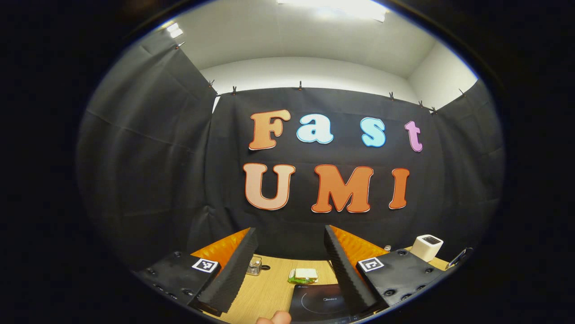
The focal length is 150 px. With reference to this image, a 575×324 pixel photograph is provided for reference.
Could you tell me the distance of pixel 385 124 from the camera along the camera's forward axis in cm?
79.9

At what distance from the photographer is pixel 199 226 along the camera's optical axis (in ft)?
2.27

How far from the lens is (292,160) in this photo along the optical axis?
862 millimetres

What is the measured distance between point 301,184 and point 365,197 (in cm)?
39.6

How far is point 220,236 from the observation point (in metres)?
0.80

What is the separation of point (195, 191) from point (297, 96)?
1.02m

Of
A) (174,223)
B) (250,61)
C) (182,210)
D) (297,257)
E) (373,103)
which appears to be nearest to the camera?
(174,223)

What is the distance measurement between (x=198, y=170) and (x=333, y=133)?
2.968ft

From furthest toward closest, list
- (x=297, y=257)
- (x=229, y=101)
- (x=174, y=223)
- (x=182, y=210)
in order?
(x=229, y=101), (x=297, y=257), (x=182, y=210), (x=174, y=223)

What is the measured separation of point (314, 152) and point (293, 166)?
15.9cm

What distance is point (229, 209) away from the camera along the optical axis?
0.87 metres

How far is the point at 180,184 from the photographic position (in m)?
0.61

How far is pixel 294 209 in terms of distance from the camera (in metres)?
0.79

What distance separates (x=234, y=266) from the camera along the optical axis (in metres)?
0.07

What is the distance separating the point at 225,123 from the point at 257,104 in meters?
0.30

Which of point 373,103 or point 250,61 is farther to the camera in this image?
point 250,61

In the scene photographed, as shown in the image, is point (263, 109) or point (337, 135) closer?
point (337, 135)

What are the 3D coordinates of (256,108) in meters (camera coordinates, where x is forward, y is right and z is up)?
(1.004, -0.235, 0.481)

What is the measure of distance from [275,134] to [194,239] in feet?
3.02

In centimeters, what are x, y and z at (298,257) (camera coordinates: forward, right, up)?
(72.0, 6.8, -66.6)

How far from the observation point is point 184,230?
1.821 feet

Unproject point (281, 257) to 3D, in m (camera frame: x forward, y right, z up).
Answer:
(0.736, -0.033, -0.679)
